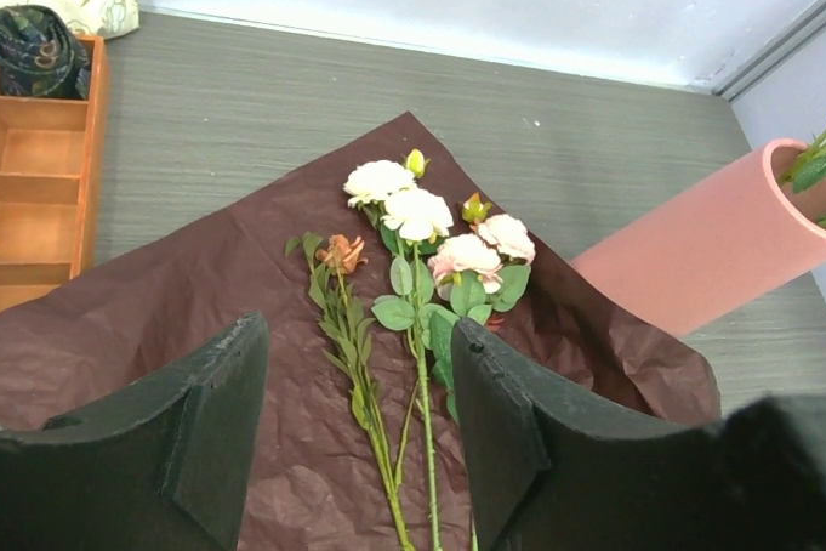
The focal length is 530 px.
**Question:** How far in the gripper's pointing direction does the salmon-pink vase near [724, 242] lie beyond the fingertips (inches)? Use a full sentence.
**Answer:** Only counting the approach direction, the salmon-pink vase near [724, 242] is forward of the fingertip plane by 6.8 inches.

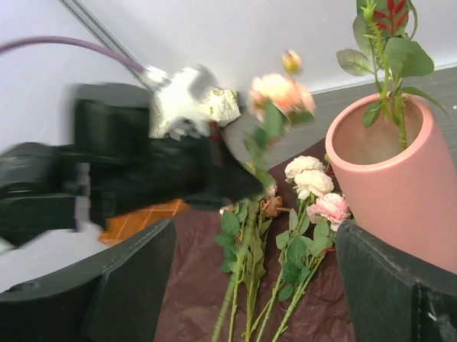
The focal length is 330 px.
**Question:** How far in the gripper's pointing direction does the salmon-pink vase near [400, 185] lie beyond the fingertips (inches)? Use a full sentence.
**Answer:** Only counting the approach direction, the salmon-pink vase near [400, 185] is forward of the fingertip plane by 3.2 inches.

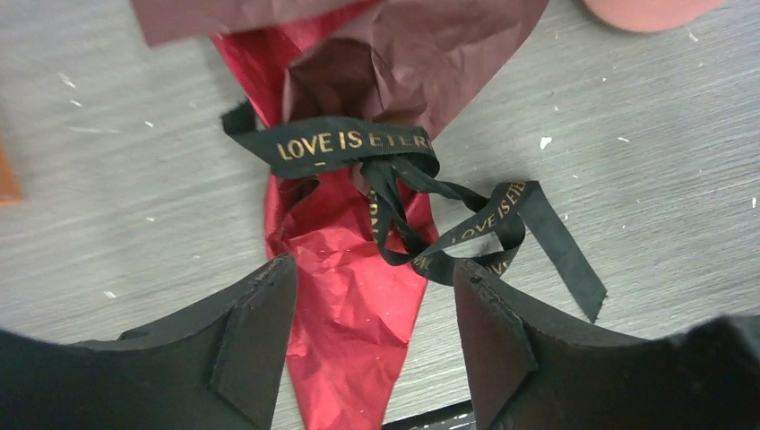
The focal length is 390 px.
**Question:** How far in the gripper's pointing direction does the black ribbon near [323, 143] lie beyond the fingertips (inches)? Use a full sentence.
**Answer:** Only counting the approach direction, the black ribbon near [323, 143] is forward of the fingertip plane by 3.1 inches.

